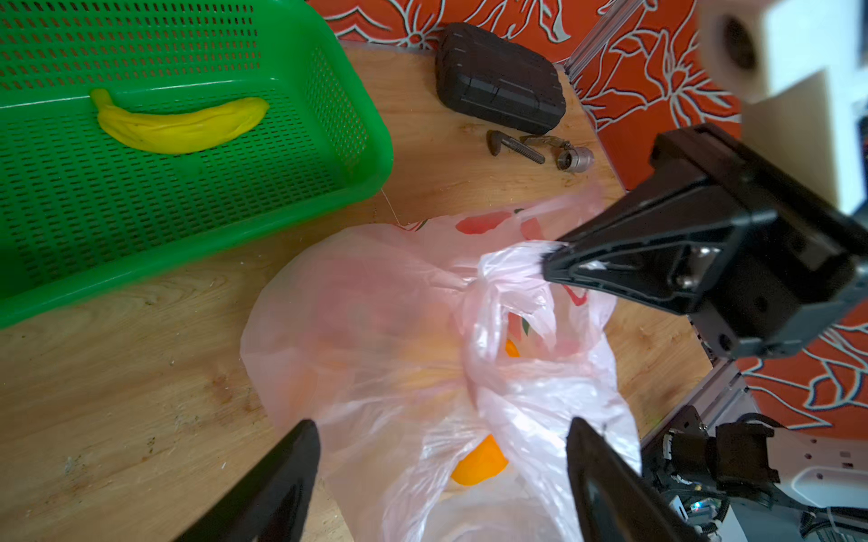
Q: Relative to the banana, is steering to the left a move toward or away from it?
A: toward
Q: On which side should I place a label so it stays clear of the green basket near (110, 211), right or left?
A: right
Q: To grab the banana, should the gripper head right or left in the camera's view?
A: left
